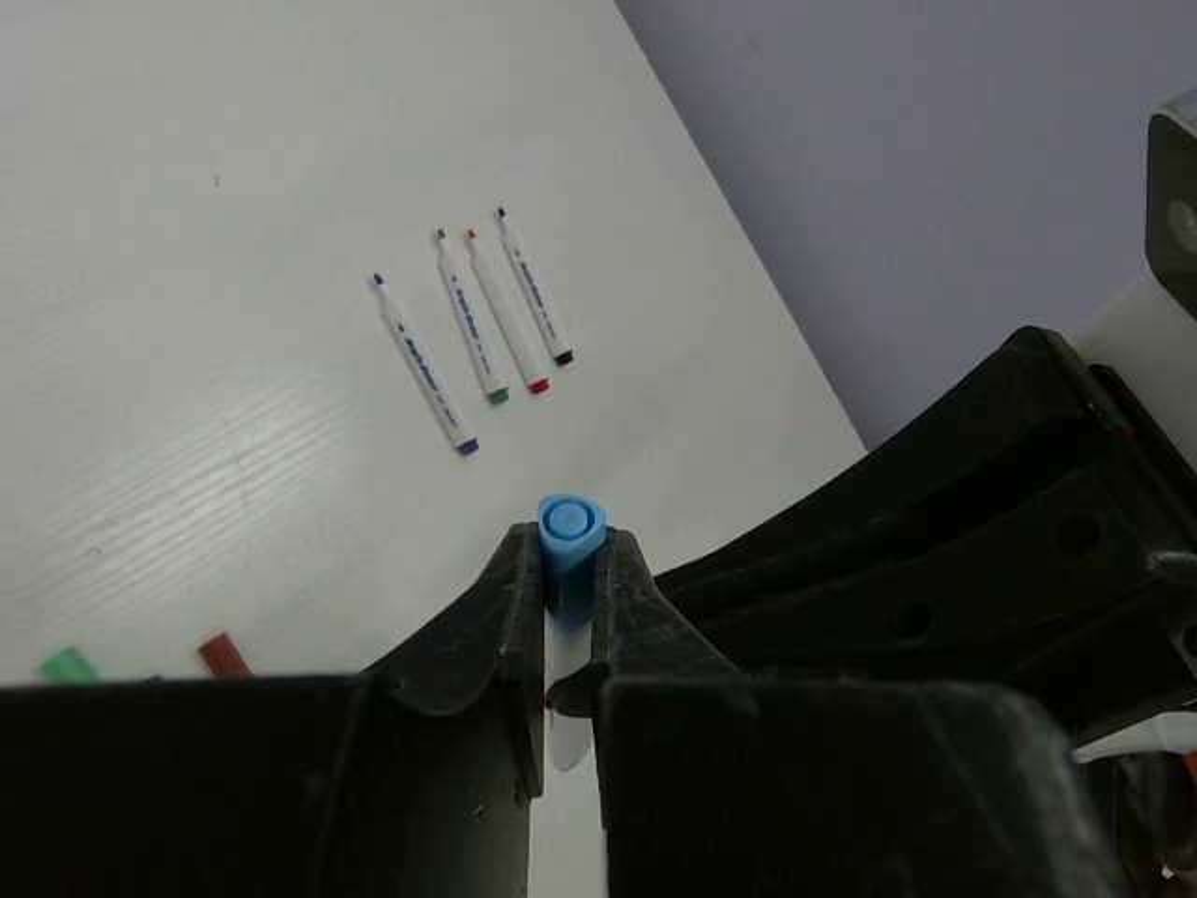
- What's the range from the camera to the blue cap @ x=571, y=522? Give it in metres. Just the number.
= 0.126
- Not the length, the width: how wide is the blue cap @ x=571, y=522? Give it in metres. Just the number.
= 0.011
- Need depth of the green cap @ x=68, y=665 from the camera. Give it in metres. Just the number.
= 0.266
